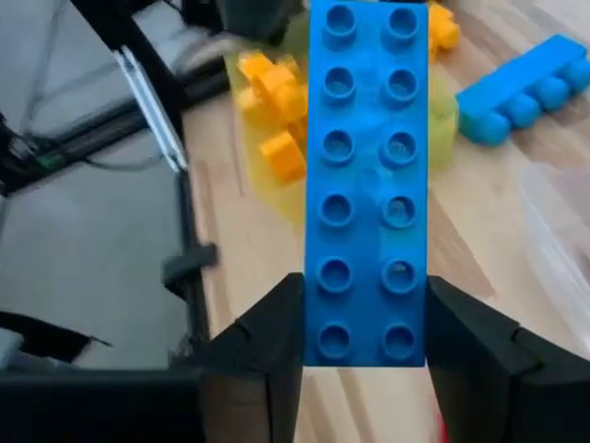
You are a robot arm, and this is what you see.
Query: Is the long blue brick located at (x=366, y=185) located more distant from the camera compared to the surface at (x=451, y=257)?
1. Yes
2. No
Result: 2. No
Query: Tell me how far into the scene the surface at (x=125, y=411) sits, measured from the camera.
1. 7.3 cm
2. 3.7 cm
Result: 2. 3.7 cm
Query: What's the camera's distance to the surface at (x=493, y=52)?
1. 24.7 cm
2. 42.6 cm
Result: 2. 42.6 cm
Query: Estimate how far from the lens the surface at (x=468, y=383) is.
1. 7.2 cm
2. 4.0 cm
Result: 1. 7.2 cm
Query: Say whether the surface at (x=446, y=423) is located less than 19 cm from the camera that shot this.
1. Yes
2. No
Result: 1. Yes
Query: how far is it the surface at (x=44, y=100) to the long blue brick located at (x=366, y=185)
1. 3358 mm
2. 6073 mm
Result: 1. 3358 mm
